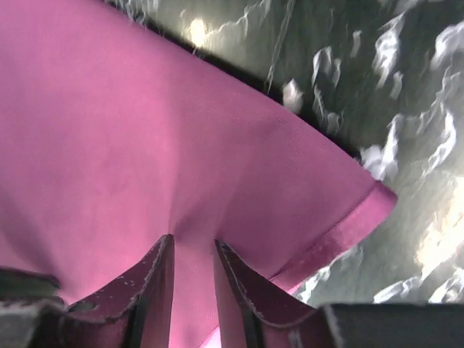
How far are the fingers' ends from the cloth at (81, 140) (centimeters)? Just the number.
Answer: 6.9
